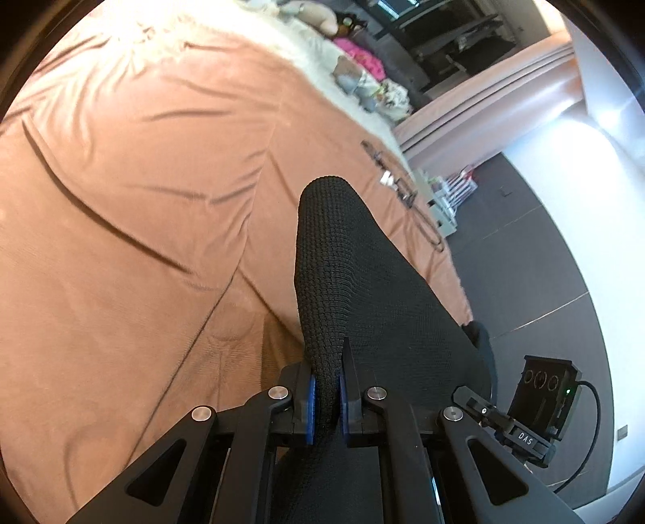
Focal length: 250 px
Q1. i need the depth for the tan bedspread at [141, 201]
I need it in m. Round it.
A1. 0.18 meters

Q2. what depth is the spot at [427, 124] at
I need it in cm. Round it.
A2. 128 centimeters

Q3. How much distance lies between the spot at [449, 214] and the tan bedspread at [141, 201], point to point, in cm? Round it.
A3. 185 centimeters

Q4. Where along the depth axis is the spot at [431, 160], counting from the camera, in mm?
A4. 1544 millimeters

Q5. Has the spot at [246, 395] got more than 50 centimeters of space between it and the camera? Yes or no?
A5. no

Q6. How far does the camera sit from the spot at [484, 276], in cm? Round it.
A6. 145 centimeters

